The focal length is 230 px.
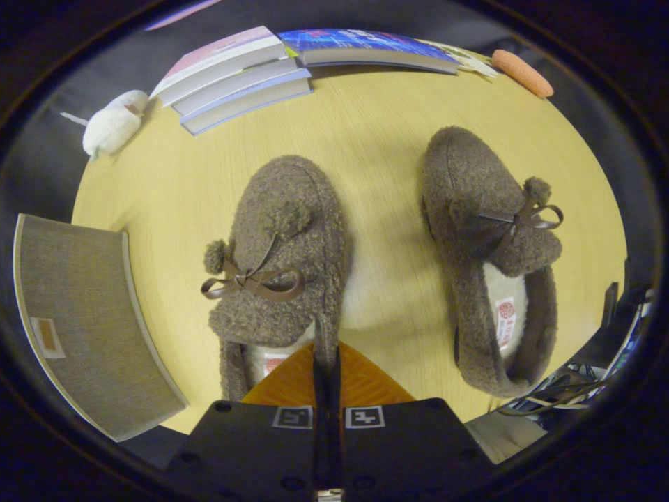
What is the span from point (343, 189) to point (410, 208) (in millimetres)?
60

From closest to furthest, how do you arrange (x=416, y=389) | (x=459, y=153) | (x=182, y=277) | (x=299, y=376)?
(x=299, y=376)
(x=459, y=153)
(x=416, y=389)
(x=182, y=277)

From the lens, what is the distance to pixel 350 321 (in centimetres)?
17.3

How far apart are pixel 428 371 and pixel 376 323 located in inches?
2.93

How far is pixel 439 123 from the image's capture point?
199 millimetres

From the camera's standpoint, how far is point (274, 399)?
74 millimetres

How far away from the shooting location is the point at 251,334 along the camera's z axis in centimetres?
11.9

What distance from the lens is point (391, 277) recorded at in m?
0.176

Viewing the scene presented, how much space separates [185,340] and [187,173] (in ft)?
0.682

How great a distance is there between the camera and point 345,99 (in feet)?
0.698

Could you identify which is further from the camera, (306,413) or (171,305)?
(171,305)

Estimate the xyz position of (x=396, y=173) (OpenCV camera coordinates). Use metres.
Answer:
(0.056, -0.081, 0.190)

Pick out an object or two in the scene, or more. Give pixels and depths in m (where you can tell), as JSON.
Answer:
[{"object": "white plush toy", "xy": [112, 125]}, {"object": "grey fabric storage box", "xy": [88, 321]}, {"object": "desk", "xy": [380, 146], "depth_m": 0.196}]

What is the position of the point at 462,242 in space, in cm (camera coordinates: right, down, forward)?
(7.8, -0.7, 12.4)

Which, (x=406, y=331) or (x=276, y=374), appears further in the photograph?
(x=406, y=331)

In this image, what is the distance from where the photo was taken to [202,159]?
21.1 cm

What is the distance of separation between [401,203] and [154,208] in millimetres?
271

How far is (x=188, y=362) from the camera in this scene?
0.171m
